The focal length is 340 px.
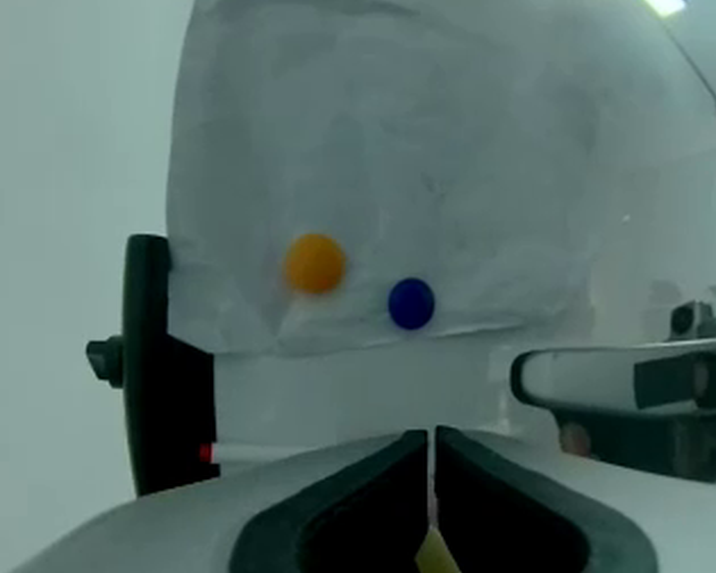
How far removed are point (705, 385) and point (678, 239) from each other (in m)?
0.424

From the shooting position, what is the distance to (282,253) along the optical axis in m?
0.172

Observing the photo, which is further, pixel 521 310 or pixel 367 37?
pixel 521 310

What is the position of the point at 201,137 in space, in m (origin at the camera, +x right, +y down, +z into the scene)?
(-0.077, -0.070, 0.153)

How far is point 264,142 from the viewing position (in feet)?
0.550

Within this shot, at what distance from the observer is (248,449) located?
6.56 inches

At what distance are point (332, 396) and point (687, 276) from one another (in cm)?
53.8

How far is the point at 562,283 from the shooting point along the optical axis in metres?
0.228

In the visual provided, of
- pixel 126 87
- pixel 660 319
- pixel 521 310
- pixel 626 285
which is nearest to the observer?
pixel 126 87

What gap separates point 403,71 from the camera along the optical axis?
0.188m

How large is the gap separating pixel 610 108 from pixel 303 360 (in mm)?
421

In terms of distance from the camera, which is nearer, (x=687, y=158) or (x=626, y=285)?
(x=626, y=285)

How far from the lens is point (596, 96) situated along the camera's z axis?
29.2 cm

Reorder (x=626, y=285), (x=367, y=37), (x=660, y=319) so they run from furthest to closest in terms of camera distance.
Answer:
(x=660, y=319), (x=626, y=285), (x=367, y=37)

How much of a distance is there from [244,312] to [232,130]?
0.090 m

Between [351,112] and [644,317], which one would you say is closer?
[351,112]

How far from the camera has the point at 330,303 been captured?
18.3 centimetres

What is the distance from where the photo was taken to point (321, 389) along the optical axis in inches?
7.18

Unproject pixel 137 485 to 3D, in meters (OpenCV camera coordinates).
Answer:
(-0.104, 0.092, 0.139)

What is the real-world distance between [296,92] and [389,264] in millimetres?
110

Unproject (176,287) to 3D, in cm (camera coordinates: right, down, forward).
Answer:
(-8.3, 0.1, 15.2)

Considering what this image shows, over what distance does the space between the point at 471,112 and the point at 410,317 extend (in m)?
0.142

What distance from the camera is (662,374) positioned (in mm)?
108
